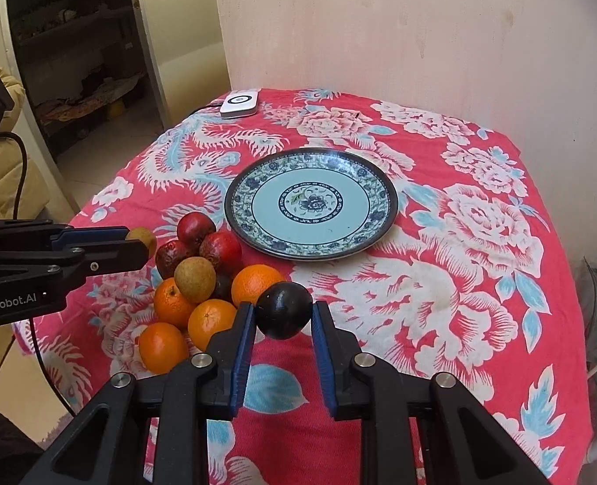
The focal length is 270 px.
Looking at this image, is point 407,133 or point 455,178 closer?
point 455,178

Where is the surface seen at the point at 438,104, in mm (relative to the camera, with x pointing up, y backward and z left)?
(238, -379, -247)

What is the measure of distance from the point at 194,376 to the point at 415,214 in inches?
8.56

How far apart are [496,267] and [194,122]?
0.46 m

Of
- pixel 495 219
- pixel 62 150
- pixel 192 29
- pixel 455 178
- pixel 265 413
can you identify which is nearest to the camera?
pixel 265 413

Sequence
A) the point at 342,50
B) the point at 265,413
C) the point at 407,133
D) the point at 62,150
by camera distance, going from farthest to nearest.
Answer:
the point at 62,150 > the point at 342,50 > the point at 407,133 > the point at 265,413

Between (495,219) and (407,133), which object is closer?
(495,219)

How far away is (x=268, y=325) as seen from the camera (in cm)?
11.4

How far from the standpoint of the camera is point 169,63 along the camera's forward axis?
1.16m

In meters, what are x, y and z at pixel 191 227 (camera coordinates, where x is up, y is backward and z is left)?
(0.011, -0.192, 0.080)

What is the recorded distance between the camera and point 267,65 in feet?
1.42

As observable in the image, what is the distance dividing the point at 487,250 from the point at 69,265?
0.29 metres

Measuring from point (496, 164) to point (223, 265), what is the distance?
1.211 ft

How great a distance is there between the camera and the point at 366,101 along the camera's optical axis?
16.30 inches

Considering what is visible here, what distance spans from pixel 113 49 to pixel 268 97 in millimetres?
3184

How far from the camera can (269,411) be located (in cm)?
12.8

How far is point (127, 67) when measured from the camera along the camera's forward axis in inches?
81.54

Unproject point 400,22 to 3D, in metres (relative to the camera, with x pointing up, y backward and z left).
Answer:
(0.349, -0.299, -0.169)

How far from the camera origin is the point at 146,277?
0.631 ft

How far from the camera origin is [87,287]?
18.5cm

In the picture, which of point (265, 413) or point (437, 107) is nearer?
point (265, 413)

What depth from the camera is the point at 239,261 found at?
7.28 inches

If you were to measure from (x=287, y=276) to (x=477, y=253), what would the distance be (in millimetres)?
160
